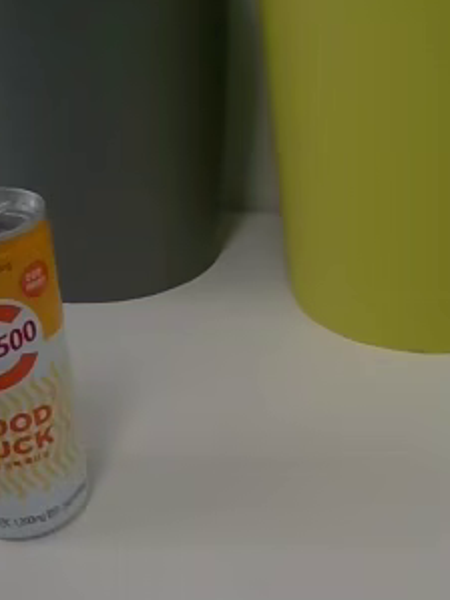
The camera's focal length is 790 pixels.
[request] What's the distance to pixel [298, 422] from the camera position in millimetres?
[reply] 384 millimetres.
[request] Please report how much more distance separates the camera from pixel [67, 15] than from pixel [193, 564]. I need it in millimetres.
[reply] 92 millimetres.
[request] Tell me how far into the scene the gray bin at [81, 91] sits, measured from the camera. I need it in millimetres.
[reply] 421 millimetres.
